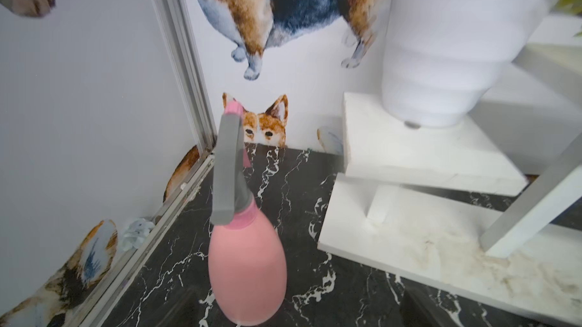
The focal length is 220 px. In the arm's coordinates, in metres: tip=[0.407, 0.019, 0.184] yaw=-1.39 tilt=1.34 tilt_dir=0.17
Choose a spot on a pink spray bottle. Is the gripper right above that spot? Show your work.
Pink spray bottle: at (247, 267)
Spot straight below the gripper: below the picture
Offset right in the picture ≈ -0.041 m
Offset up in the picture ≈ 0.050 m
Picture right, in the arm's axes = (cos(yaw), sin(yaw)) = (cos(-1.39), sin(-1.39)) = (0.180, -0.984)
Picture up, in the arm's axes = (-sin(yaw), cos(yaw)) = (0.984, 0.180)
Move = offset right · picture right + offset up · picture up = -0.041 · (0.180, -0.984) + 0.050 · (0.984, 0.180) = (0.042, 0.049) m
Goal = tip + move = (0.407, 0.019) + (0.042, 0.049) = (0.449, 0.068) m
Length of the move = √(0.042² + 0.049²) = 0.065 m
Lined up (within 0.02 m)? 0.065 ≥ 0.02, so no
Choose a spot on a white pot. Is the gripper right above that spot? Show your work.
White pot: at (442, 57)
Spot straight below the gripper: below the picture
Offset right in the picture ≈ 0.115 m
Offset up in the picture ≈ 0.156 m
Picture right, in the arm's axes = (cos(yaw), sin(yaw)) = (cos(-1.39), sin(-1.39)) = (0.180, -0.984)
Picture up, in the arm's axes = (-sin(yaw), cos(yaw)) = (0.984, 0.180)
Move = offset right · picture right + offset up · picture up = 0.115 · (0.180, -0.984) + 0.156 · (0.984, 0.180) = (0.174, -0.085) m
Goal = tip + move = (0.407, 0.019) + (0.174, -0.085) = (0.581, -0.066) m
Length of the move = √(0.174² + (-0.085)²) = 0.194 m
Lined up (within 0.02 m)? 0.194 ≥ 0.02, so no
